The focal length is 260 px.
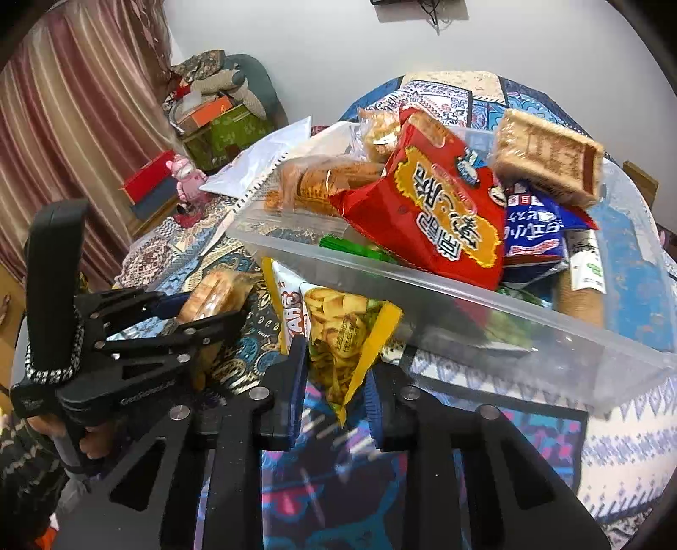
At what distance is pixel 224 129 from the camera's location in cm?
118.2

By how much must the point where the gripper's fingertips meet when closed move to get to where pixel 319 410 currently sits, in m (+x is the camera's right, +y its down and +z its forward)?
(-0.008, 0.035, 0.004)

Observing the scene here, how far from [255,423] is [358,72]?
146.6 centimetres

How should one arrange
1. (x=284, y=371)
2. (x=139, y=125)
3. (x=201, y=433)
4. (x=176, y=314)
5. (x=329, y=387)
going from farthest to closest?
(x=139, y=125), (x=176, y=314), (x=329, y=387), (x=284, y=371), (x=201, y=433)

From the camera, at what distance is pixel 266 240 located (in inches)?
5.26

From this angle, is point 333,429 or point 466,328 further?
point 333,429

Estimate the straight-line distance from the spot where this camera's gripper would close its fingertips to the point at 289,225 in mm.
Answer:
68

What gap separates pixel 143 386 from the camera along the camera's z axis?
0.093m

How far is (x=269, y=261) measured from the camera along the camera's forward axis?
0.132 meters

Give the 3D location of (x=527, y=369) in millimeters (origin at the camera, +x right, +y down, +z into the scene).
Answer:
(98, 45, 98)

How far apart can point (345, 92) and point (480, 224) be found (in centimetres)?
143.0

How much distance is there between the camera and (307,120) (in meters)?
0.769

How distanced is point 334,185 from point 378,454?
0.438 feet

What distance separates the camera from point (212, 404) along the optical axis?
15.1 centimetres

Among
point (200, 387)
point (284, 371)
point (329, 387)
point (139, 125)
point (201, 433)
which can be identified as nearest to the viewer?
point (201, 433)

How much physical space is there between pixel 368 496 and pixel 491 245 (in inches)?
5.28

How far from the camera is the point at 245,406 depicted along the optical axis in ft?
0.226

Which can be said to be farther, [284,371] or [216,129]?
[216,129]

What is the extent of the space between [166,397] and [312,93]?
62.94 inches

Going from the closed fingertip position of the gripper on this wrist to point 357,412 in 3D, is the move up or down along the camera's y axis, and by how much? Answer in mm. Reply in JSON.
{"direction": "down", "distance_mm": 33}

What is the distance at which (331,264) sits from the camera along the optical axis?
112 millimetres

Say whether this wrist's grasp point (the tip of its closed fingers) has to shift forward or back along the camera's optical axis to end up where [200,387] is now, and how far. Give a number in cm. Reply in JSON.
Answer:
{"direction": "forward", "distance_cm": 2.6}

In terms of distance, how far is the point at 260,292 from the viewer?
0.212 metres

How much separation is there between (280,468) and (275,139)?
0.921m

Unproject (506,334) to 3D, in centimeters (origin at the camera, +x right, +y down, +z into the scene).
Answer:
(7.0, 2.1, 8.6)

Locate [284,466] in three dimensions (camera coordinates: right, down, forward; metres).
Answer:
(-0.025, 0.099, 0.113)
